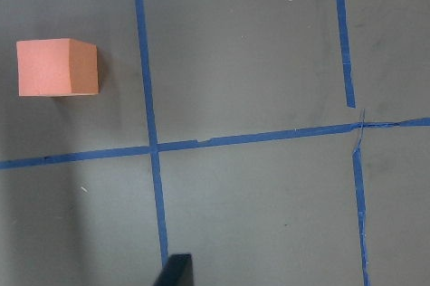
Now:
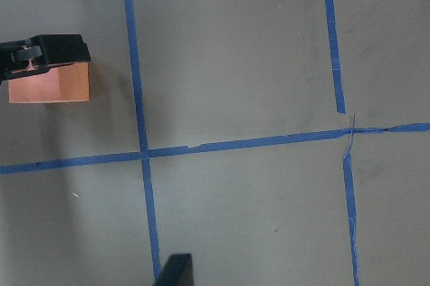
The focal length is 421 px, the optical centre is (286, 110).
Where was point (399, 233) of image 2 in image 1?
[409, 227]
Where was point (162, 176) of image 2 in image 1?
[171, 170]
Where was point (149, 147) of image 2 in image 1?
[159, 140]
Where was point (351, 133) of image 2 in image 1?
[361, 127]
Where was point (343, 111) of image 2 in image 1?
[353, 105]
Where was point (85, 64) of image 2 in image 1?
[94, 57]
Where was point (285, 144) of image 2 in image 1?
[295, 138]
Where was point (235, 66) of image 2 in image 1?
[245, 60]
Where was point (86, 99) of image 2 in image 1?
[95, 92]
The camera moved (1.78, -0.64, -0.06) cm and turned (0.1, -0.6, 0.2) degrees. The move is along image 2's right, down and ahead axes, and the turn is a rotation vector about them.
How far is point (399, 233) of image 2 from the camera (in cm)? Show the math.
In image 1: (409, 227)
Lens distortion: small
Without the rotation = (409, 227) rotated by (-0.1, 0.6, -0.2) degrees = (414, 228)
Shift in x = 414 - 399 = 15 px
Pixels from centre = 414 - 286 = 128 px
Depth = (focal length * move right - pixels from centre * move ahead) / shift = (421 * 1.78 - 128 * (-0.06)) / 15 = (749.38 - (-7.68)) / 15 = 757.06 / 15 = 50.5 cm
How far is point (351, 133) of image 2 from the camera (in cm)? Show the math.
In image 1: (361, 127)
Lens distortion: small
Without the rotation = (361, 127) rotated by (-0.1, 0.6, -0.2) degrees = (366, 127)
Shift in x = 366 - 351 = 15 px
Pixels from centre = 366 - 286 = 80 px
Depth = (focal length * move right - pixels from centre * move ahead) / shift = (421 * 1.78 - 80 * (-0.06)) / 15 = (749.38 - (-4.8)) / 15 = 754.18 / 15 = 50.3 cm
